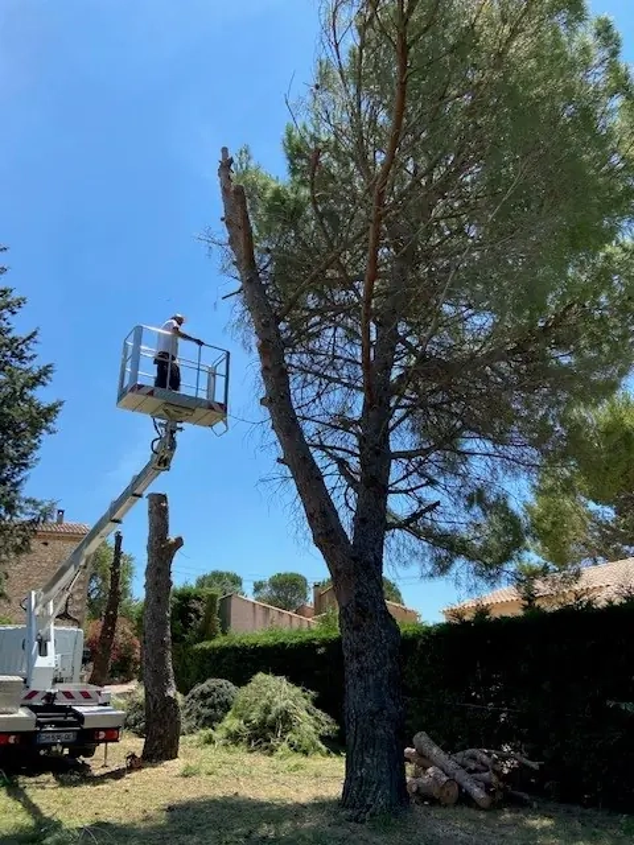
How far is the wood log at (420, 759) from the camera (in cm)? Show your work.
Opposite edges: (404, 749), (427, 768)
True size ≈ 33.4 cm
Apparent size = √((427 - 404)² + (768 - 749)²) = 30 px
Focal length ≈ 770 px
Depth = focal length × true size / apparent size = 770 × 33.4 / 30 = 857.3 cm
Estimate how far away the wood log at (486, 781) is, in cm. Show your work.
Opposite edges: (472, 773), (497, 789)
True size ≈ 31.6 cm
Apparent size = √((497 - 472)² + (789 - 773)²) = 30 px
Depth = focal length × true size / apparent size = 770 × 31.6 / 30 = 811.1 cm
